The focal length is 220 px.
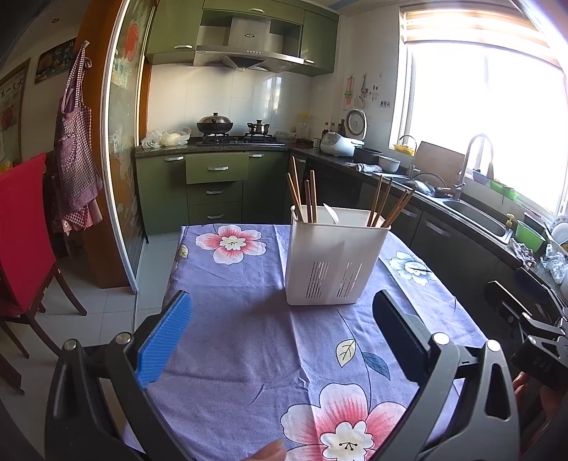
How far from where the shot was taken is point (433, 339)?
63mm

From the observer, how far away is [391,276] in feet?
1.430

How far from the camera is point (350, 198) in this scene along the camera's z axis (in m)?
1.191

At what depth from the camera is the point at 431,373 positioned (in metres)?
0.047

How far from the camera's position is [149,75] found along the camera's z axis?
1320 millimetres

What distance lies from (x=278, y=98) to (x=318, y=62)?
602 millimetres

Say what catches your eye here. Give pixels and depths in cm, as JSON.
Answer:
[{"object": "white spoon", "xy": [330, 213], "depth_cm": 32.1}, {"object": "white utensil holder", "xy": [334, 257], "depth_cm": 30.2}]

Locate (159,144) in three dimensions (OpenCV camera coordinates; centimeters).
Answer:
(-100.5, -72.2, 148.5)

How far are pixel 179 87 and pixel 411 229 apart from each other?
2167 mm

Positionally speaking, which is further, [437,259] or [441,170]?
[441,170]

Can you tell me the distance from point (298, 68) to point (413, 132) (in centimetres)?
126.4

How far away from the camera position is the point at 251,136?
1.803 metres

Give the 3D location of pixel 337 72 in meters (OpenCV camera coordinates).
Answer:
(0.548, -1.579, 1.681)

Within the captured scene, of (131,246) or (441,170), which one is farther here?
(131,246)

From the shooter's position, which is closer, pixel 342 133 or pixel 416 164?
pixel 416 164

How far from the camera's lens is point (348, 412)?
18.8 cm

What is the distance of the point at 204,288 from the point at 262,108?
215.5cm

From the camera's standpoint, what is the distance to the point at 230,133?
1.994 meters
